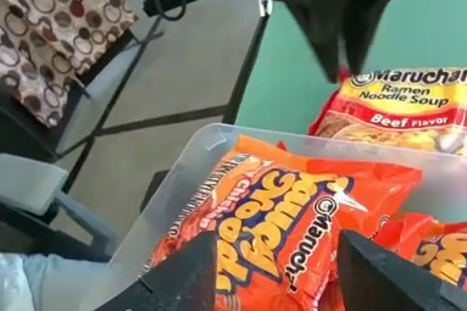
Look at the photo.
the orange packet located at 276,260 separation from fingertips - 6.6 cm
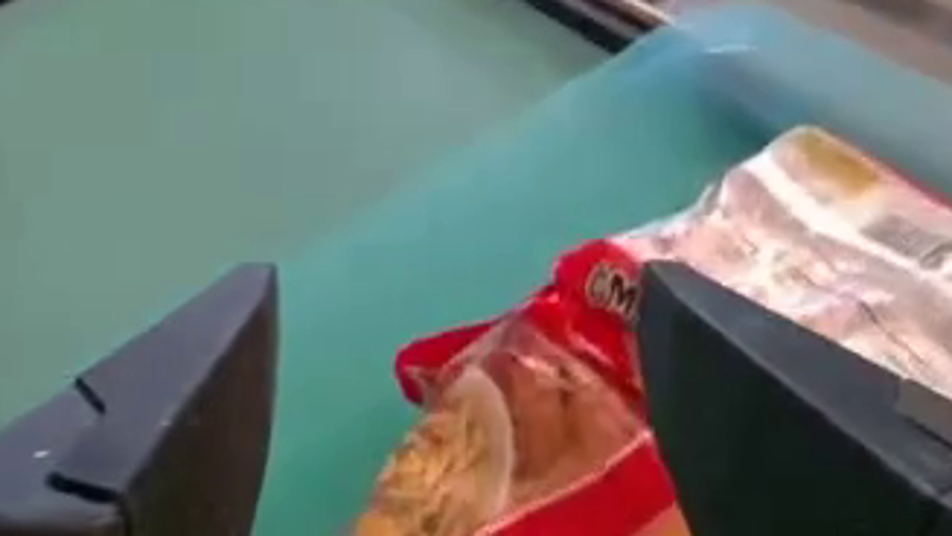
the teal bin located at 834,103 separation from fingertips - 26.6 cm
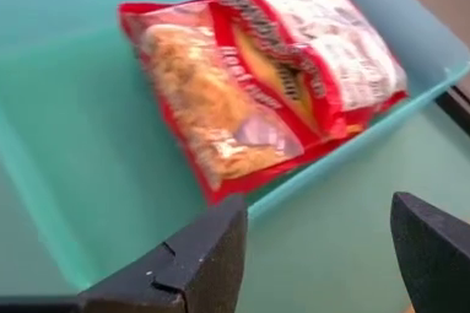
the teal bin located at 422,74 separation from fingertips - 21.3 cm
